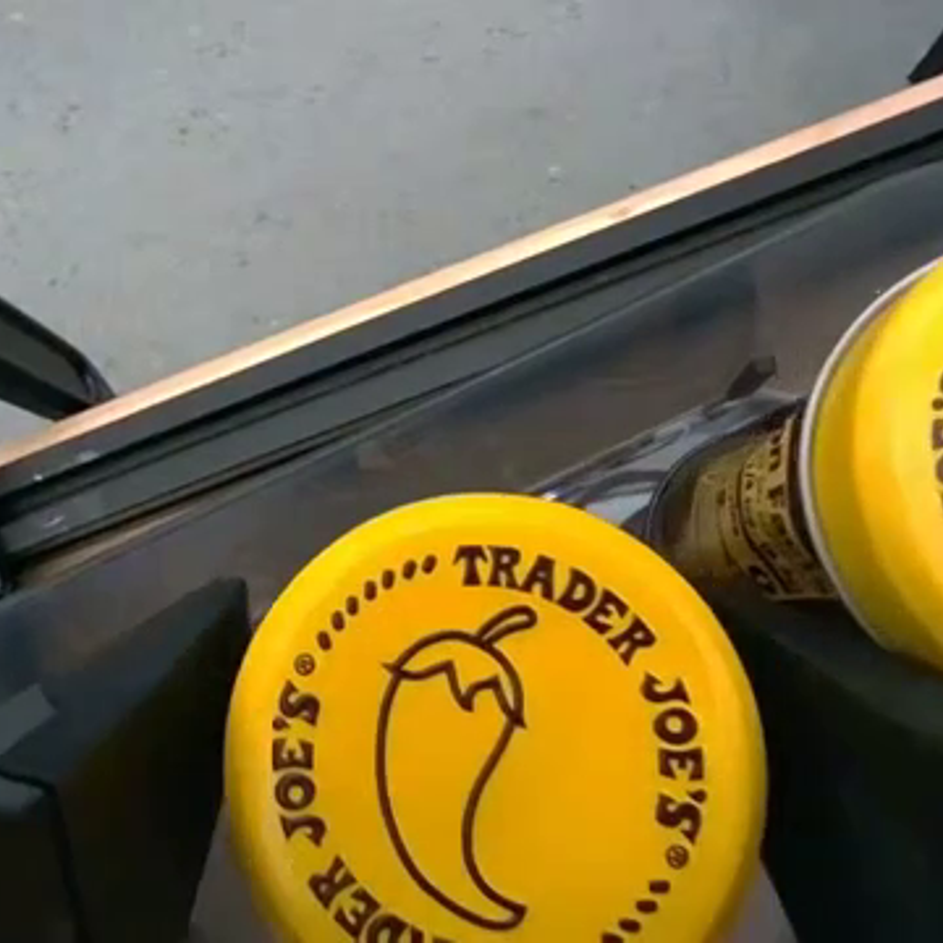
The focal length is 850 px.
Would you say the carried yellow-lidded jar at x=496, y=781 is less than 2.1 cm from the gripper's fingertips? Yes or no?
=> no
